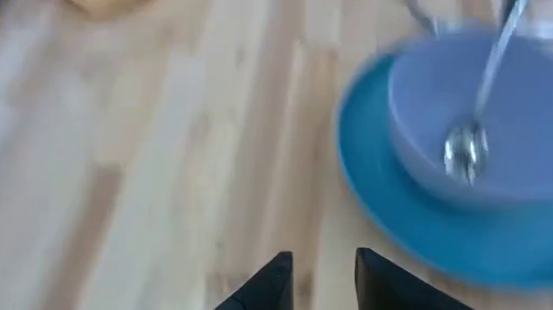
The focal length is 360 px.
Left or right: where is the plate located at [533, 247] relative to the jaws? Tell me briefly.
Answer:
That's right.
The gripper needs to line up with the bowl located at [545, 114]; what side-to-side move does that take? Tell me briefly.
Answer:
Something like 196 mm right.
Question for the scene: gripper goes 400 mm ahead in its facing direction — is the plate located at [533, 247] still beyond it? (yes/no)
Answer:
no
How much farther forward along the gripper's pointing direction is the bowl located at [545, 114] than the fingertips? Tell me briefly.
Answer:
Something like 198 mm.
